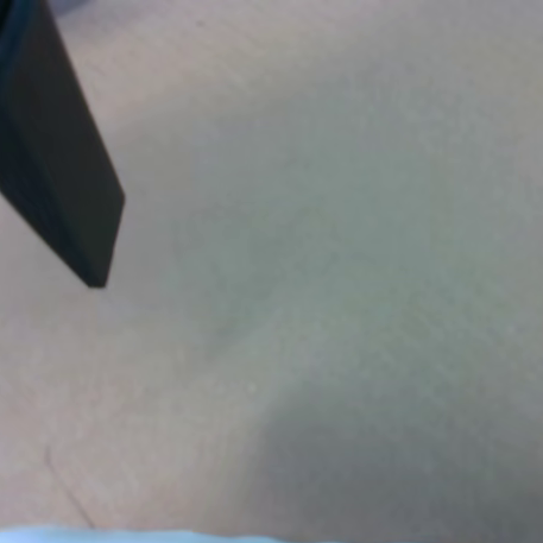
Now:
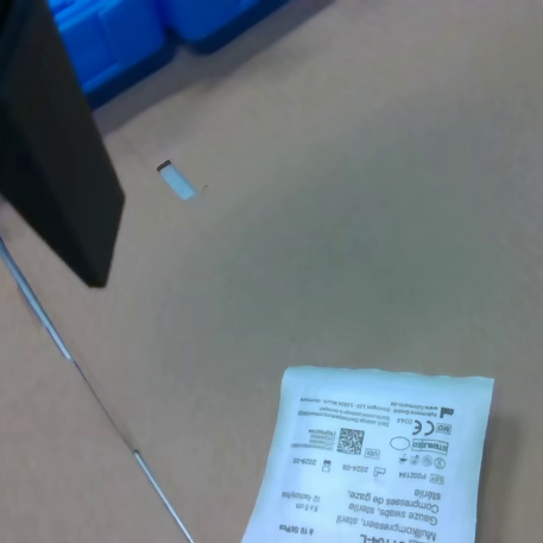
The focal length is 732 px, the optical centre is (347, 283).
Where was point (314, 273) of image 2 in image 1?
[129, 332]
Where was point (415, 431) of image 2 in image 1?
out of view
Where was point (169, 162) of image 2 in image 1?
out of view
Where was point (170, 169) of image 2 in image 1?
out of view
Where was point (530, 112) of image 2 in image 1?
[487, 83]
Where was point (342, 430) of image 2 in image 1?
out of view
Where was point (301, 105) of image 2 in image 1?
[133, 74]
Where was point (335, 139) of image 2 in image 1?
[185, 121]
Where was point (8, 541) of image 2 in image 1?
out of view
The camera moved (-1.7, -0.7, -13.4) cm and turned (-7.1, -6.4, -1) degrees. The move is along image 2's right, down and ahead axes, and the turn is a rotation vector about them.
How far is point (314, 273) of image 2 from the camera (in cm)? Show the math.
Match in image 1: (129, 332)
Lens distortion: small
With the camera's turn undone = (129, 332) rotated by (7.1, 6.4, 1) degrees = (216, 238)
Shift in x = 216 - 314 = -98 px
Pixels from centre = 216 - 347 = -131 px
Depth = (focal length * move right - pixels from centre * move ahead) / shift = (732 * (-1.7) - (-131) * (-13.4)) / (-98) = (-1244.4 - 1755.4) / (-98) = -2999.8 / (-98) = 30.6 cm
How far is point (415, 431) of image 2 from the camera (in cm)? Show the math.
Match in image 1: out of view, so can't triangulate
Estimated depth ≈ 23.5 cm
